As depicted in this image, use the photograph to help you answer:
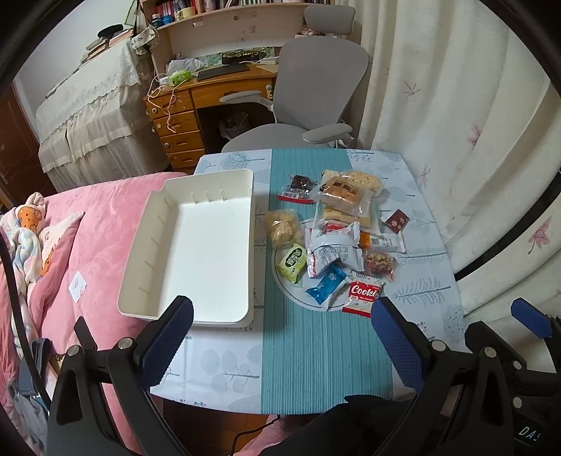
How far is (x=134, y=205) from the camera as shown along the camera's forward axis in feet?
2.23

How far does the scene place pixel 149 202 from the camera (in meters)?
0.41

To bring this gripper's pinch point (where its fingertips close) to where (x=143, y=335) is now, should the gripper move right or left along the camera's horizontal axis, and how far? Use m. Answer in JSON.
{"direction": "left", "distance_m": 0.056}

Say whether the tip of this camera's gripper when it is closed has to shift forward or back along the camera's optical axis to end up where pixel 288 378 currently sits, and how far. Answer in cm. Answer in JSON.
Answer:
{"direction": "forward", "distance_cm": 17.0}

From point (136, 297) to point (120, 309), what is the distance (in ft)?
0.18

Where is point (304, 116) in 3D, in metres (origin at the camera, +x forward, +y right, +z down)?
(0.873, 0.115, -0.553)

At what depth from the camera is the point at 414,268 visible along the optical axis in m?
0.39

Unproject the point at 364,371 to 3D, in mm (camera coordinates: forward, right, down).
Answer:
(296, 147, 229)

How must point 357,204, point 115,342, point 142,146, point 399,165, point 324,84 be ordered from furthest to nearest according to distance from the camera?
1. point 142,146
2. point 324,84
3. point 399,165
4. point 115,342
5. point 357,204

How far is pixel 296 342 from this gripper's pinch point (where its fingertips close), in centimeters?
25.0

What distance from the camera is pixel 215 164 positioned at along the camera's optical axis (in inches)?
23.31

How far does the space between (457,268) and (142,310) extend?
0.69m

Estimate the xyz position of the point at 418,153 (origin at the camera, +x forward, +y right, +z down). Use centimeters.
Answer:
(50.9, 41.4, -25.0)

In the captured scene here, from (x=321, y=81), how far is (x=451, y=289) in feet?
2.88

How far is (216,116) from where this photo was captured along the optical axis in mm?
1411

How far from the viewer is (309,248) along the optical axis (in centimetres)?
39.9

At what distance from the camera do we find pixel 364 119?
669mm

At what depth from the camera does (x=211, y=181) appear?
45.8 cm

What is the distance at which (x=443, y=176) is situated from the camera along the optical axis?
397 mm

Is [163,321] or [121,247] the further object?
[121,247]

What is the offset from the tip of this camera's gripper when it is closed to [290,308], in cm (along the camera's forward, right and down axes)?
(23.7, 2.0, 9.0)

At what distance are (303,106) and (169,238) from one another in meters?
0.80

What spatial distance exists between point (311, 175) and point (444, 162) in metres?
0.35

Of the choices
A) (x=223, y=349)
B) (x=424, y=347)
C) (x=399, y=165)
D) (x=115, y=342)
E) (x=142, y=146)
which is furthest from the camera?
(x=142, y=146)

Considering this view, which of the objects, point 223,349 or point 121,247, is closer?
point 223,349

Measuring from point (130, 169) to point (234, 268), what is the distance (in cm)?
146.6

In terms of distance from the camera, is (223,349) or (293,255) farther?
(293,255)
